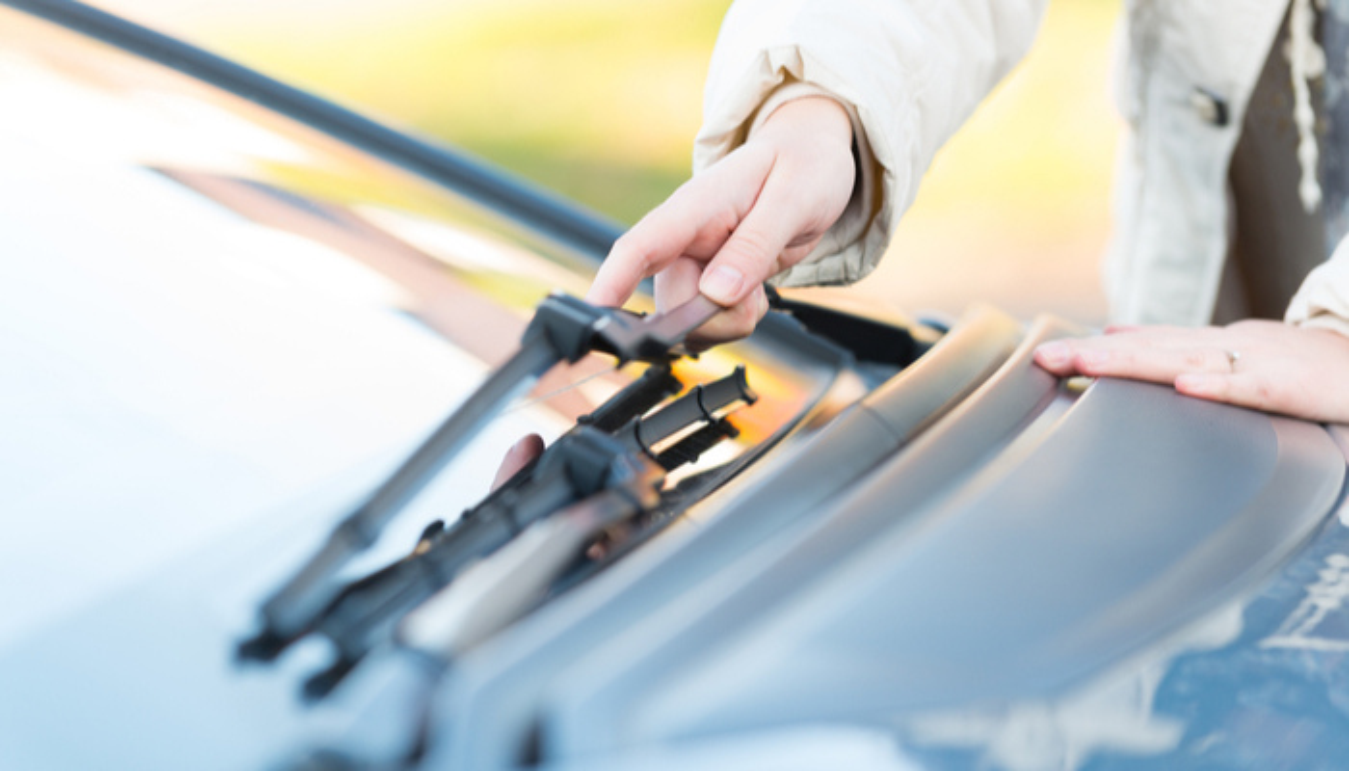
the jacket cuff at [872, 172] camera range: 94.3 centimetres
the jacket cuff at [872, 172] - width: 12.0 centimetres
